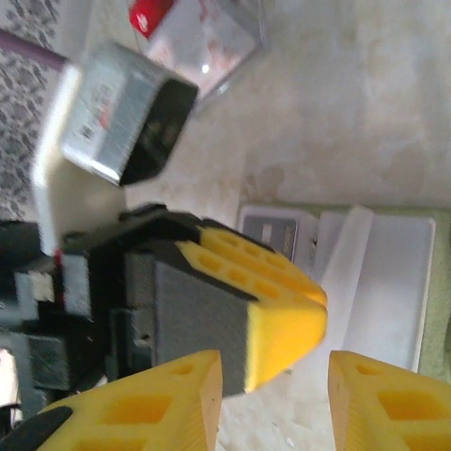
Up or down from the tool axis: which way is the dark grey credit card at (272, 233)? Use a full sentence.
For pointing at the dark grey credit card at (272, 233), the required vertical shift in gripper coordinates is down.

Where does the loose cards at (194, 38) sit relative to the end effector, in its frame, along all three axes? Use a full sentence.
The move that takes the tool tip to the loose cards at (194, 38), in its own frame, is 6.1 cm left, 8.2 cm up and 24.9 cm forward.

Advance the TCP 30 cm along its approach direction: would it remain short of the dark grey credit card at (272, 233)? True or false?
false

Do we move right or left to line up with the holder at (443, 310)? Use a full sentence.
The holder at (443, 310) is positioned to the gripper's right.

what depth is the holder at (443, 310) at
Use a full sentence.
The range from the camera to the holder at (443, 310) is 16.9 cm.

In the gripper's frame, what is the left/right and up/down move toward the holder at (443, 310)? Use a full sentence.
Aligning the claw with the holder at (443, 310) in gripper coordinates takes 7.8 cm right and 3.5 cm down.

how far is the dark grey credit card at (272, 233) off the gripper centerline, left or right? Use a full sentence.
The side-to-side move that centers the gripper on the dark grey credit card at (272, 233) is 0.1 cm left.

